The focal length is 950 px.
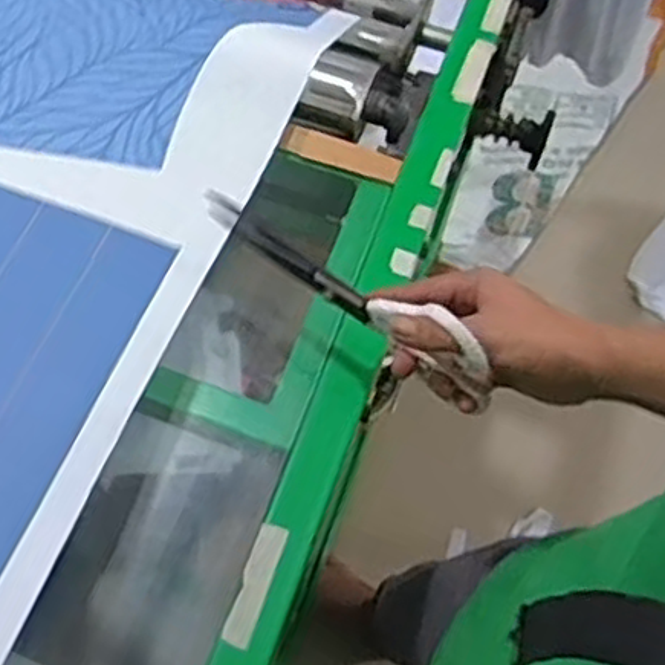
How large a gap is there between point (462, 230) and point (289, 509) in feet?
3.573

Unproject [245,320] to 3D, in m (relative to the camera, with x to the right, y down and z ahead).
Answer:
(-0.101, -0.014, 1.102)

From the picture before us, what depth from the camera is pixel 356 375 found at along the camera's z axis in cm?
74.5

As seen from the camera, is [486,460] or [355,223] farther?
[486,460]

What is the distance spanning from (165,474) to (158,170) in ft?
1.203

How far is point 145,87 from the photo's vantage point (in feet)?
2.736

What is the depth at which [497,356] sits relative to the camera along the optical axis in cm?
59.5

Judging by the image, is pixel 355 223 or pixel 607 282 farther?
pixel 607 282

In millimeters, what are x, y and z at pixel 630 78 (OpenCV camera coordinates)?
(573, -489, 1859)

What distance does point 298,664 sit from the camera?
1373 millimetres

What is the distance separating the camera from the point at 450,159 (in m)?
0.835

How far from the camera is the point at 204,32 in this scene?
2.868ft

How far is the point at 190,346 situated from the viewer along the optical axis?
1.037 m

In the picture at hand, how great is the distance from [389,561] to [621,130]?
87.7cm

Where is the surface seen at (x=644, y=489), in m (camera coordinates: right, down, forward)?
(0.510, 0.258, 1.602)

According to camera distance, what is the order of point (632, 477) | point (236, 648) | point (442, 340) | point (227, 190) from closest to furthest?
point (442, 340)
point (236, 648)
point (227, 190)
point (632, 477)

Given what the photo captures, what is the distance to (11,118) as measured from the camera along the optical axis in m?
0.806

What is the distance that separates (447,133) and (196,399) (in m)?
0.320

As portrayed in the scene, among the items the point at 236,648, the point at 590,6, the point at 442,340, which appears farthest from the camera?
the point at 590,6

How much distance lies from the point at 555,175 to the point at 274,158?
3.530 feet

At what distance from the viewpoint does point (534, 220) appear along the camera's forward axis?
173.4 cm

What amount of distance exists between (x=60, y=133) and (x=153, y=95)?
89 mm

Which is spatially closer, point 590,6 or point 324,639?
point 590,6
